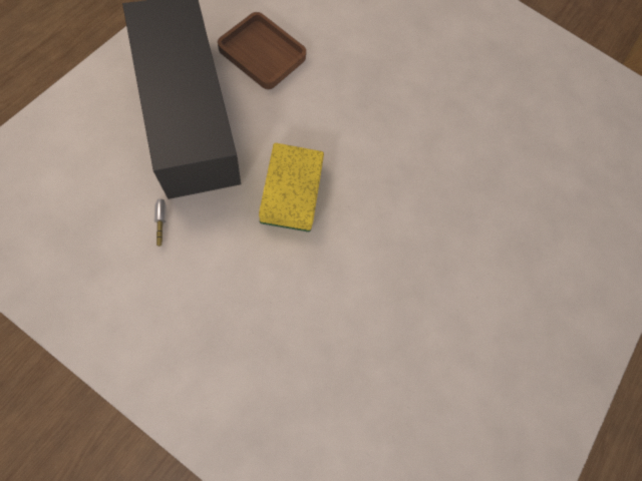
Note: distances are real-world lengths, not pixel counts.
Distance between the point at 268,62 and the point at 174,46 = 13.7cm
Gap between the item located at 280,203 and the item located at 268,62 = 10.0cm
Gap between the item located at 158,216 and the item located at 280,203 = 10.8cm
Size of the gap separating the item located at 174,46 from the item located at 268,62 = 1.4cm
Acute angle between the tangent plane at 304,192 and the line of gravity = 90°
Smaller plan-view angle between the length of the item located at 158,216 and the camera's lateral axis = 85°
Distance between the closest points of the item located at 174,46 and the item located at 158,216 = 0.4cm
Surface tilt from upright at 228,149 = 90°
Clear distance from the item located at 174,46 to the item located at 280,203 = 3.1cm
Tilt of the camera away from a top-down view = 20°
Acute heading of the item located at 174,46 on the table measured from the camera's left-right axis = 74°
